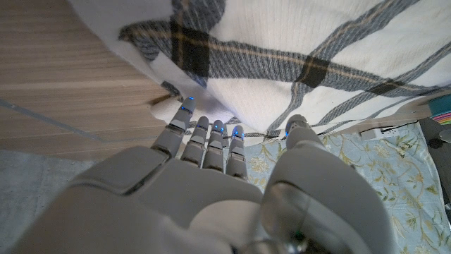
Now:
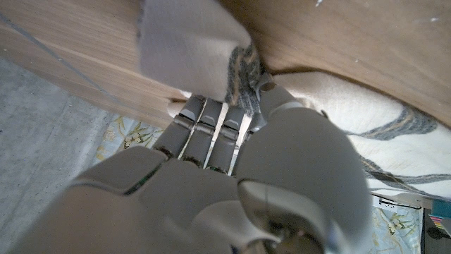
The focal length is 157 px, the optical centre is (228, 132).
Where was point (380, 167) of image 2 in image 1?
[379, 76]
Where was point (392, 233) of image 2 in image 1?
[402, 156]
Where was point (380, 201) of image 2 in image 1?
[382, 131]
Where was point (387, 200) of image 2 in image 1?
[387, 127]
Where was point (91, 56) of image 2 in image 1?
[47, 80]
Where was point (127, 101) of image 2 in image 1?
[107, 132]
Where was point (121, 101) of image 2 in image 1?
[101, 136]
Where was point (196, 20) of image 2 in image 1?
out of view
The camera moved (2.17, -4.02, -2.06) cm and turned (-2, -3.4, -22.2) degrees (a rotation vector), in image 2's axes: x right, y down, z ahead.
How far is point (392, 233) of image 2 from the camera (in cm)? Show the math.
Same point in image 1: (402, 156)
Lens distortion: small, but non-square pixels can throw off triangulation
Depth by eye ≈ 80.5 cm
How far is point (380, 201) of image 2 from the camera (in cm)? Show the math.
Same point in image 1: (382, 131)
Lens distortion: small, but non-square pixels can throw off triangulation
Depth by eye ≈ 74.7 cm
